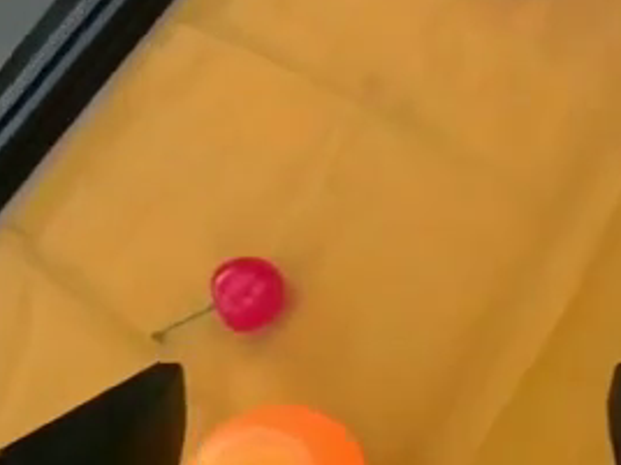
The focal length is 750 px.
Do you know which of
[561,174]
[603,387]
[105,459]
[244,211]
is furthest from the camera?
[244,211]

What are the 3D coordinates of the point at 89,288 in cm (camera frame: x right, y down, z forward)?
(-8.6, 2.2, 29.1)

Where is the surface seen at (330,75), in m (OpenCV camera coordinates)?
(0.008, -0.062, 0.304)

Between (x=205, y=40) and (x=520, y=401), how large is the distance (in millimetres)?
206

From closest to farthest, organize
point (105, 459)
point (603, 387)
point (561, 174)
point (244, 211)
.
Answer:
point (105, 459), point (603, 387), point (561, 174), point (244, 211)

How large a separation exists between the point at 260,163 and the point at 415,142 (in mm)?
61

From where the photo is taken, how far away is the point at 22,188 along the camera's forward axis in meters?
0.328

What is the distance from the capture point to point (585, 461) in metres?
0.209

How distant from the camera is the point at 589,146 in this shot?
0.830ft

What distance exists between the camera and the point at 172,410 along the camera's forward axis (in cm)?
9.9

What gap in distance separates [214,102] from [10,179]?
9.5 cm

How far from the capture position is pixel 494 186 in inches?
10.19

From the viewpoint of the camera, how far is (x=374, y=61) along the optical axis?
0.300m

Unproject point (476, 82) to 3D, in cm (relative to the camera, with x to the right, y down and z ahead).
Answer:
(6.1, -5.5, 28.1)

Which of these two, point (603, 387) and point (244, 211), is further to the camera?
point (244, 211)

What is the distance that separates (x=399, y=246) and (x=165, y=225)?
0.309 feet

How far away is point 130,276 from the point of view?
288mm

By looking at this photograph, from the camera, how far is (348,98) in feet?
0.969

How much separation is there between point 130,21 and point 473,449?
23.9cm

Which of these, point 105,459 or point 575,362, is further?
point 575,362

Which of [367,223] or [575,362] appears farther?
[367,223]

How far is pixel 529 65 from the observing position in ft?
0.908

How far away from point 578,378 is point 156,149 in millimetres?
188
